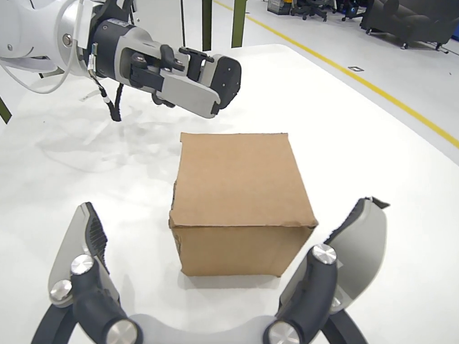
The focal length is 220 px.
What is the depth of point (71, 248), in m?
0.089
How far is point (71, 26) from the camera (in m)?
0.194
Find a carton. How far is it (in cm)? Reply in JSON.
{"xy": [242, 177], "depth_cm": 13.7}
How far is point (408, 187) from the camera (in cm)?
22.7
